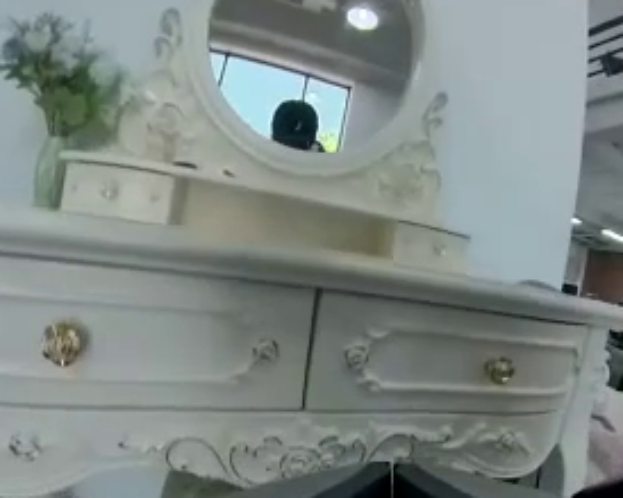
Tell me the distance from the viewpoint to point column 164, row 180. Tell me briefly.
The depth of point column 164, row 180 is 0.531 m.
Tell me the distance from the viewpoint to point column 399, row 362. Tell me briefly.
The depth of point column 399, row 362 is 0.316 m.
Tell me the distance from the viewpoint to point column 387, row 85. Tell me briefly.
The depth of point column 387, row 85 is 0.725 m.
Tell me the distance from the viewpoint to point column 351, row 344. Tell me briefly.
The depth of point column 351, row 344 is 0.309 m.
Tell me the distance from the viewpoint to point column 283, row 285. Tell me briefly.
The depth of point column 283, row 285 is 0.294 m.
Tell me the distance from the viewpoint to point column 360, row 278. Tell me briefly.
The depth of point column 360, row 278 is 0.294 m.
